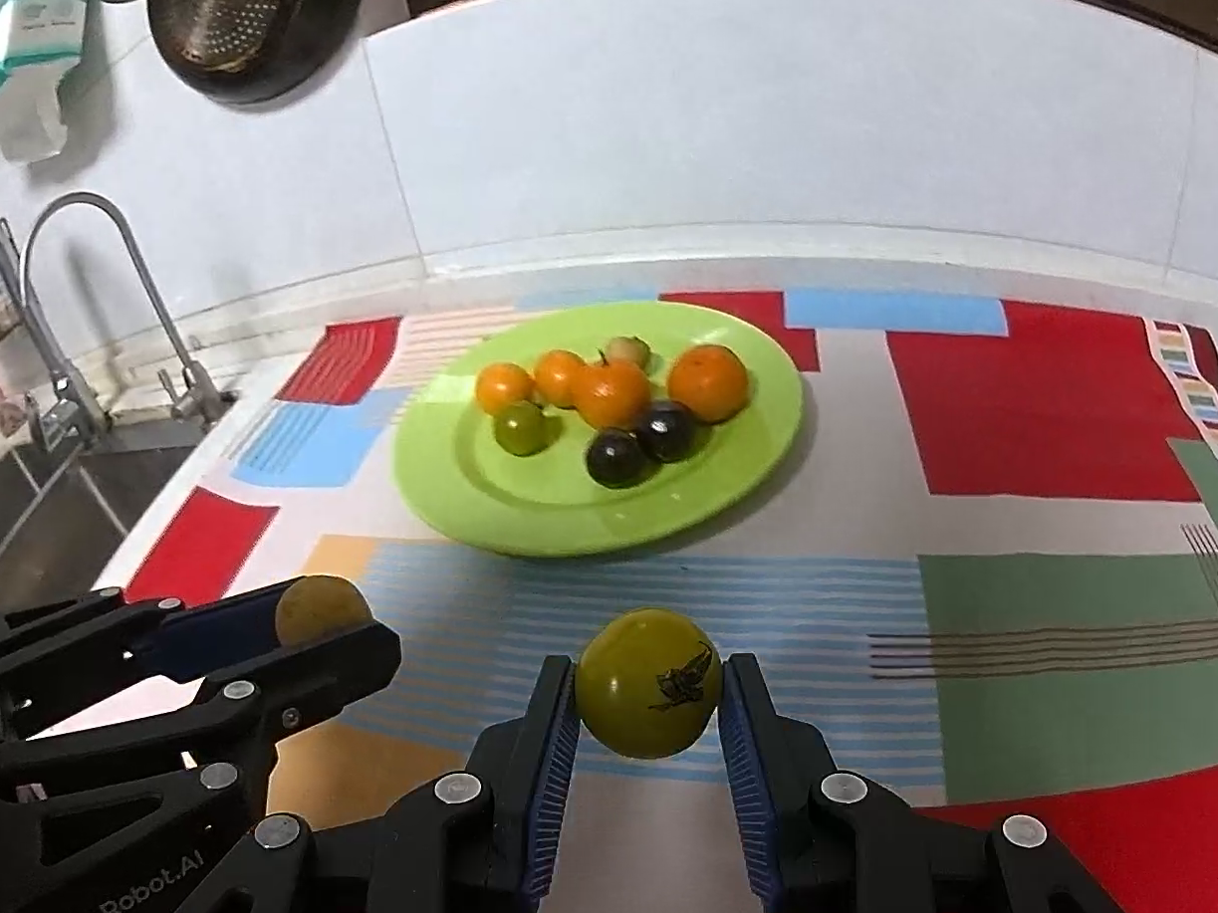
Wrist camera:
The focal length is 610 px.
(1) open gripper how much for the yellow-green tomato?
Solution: ~2.9 cm
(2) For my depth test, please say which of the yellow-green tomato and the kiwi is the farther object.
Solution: the kiwi
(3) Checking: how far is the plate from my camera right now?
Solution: ~28.0 cm
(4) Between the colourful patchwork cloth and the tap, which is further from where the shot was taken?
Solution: the tap
